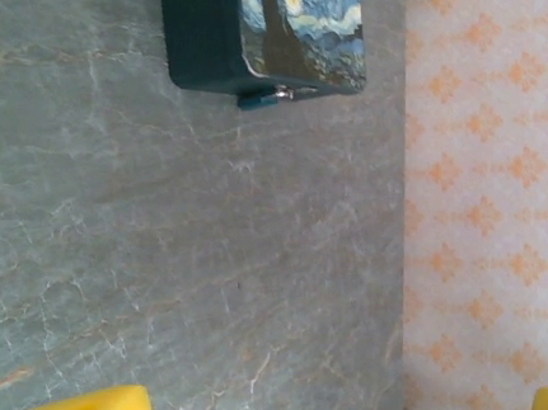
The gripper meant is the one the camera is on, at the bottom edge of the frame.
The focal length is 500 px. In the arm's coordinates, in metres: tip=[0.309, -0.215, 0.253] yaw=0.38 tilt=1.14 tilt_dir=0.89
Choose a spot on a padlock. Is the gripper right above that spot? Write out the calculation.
Padlock: at (266, 98)
Spot straight below the gripper: left of the picture
Error right in the picture: about 0.252 m
Error up in the picture: about 0.141 m
Picture right, in the arm's axes = (cos(yaw), sin(yaw)) = (cos(0.38), sin(0.38)) = (0.929, 0.371)
Picture up, in the arm's axes = (-sin(yaw), cos(yaw)) = (-0.371, 0.929)
Move = error right * picture right + error up * picture up = 0.252 * (0.929, 0.371) + 0.141 * (-0.371, 0.929) = (0.182, 0.224) m
New position = tip + move = (0.309, -0.215) + (0.182, 0.224) = (0.491, 0.009) m
Length of the move = sqrt(0.182^2 + 0.224^2) = 0.289 m
Lined up (within 0.02 m)? 0.289 >= 0.02, so no
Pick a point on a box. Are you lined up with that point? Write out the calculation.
Box: at (263, 0)
Spot straight below the gripper: left of the picture
Error right in the picture: about 0.192 m
Error up in the picture: about 0.188 m
Picture right, in the arm's axes = (cos(yaw), sin(yaw)) = (cos(0.38), sin(0.38)) = (0.929, 0.371)
Picture up, in the arm's axes = (-sin(yaw), cos(yaw)) = (-0.371, 0.929)
Move = error right * picture right + error up * picture up = 0.192 * (0.929, 0.371) + 0.188 * (-0.371, 0.929) = (0.109, 0.246) m
New position = tip + move = (0.309, -0.215) + (0.109, 0.246) = (0.418, 0.031) m
Length of the move = sqrt(0.109^2 + 0.246^2) = 0.269 m
Lined up (within 0.02 m)? 0.269 >= 0.02, so no
